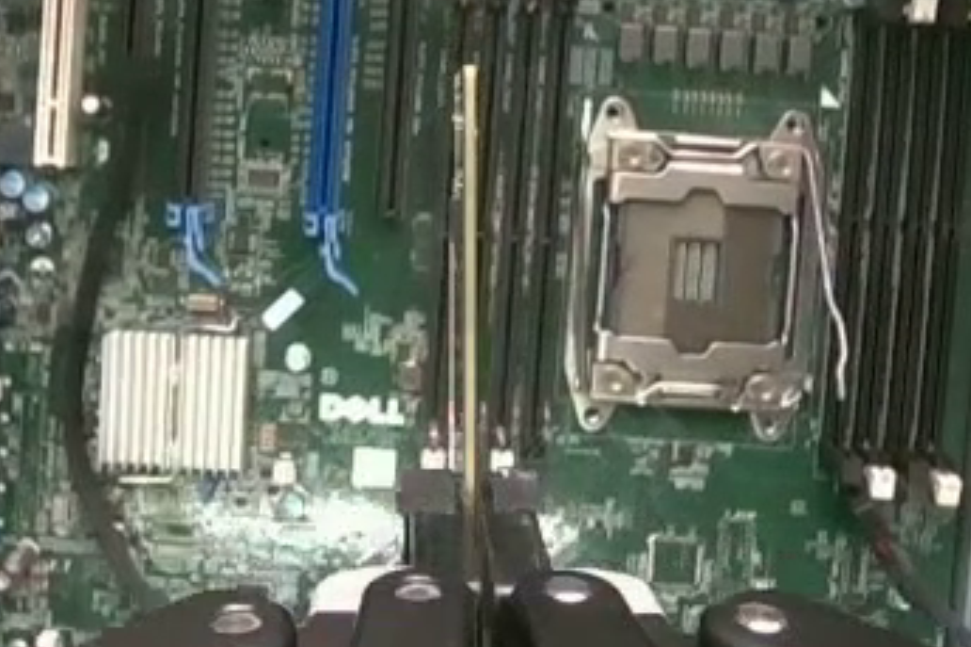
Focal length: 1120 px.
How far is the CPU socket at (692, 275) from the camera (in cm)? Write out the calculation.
Real size ≈ 8.4 cm
Opposite edges: (686, 407), (699, 136)
Apparent size = √((699 - 686)² + (407 - 136)²) = 271 px
Depth = focal length × real size / apparent size = 1120 × 8.4 / 271 = 34.7 cm
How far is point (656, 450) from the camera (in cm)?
35.1
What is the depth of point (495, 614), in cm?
11.8
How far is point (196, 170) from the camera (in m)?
0.341
